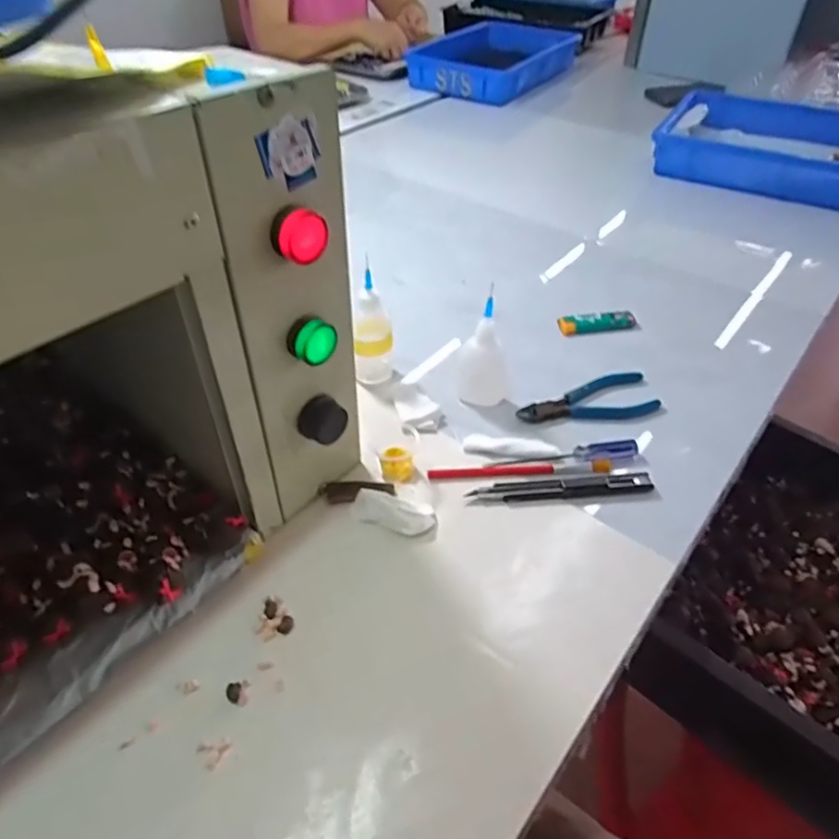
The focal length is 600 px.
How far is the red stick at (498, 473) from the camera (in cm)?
47.0
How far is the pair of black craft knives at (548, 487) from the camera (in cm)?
45.9
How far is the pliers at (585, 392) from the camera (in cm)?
52.8
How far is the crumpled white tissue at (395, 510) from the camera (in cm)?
43.5
